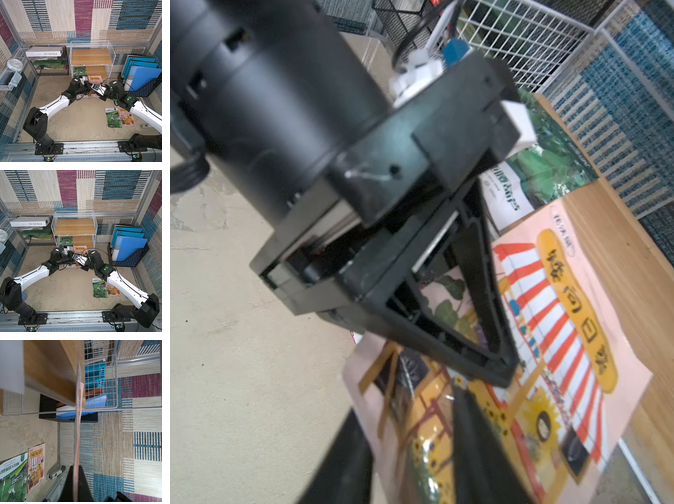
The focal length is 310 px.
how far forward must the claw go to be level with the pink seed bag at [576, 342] 6.6cm.
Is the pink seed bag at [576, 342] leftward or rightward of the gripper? For the pink seed bag at [576, 342], it's right.
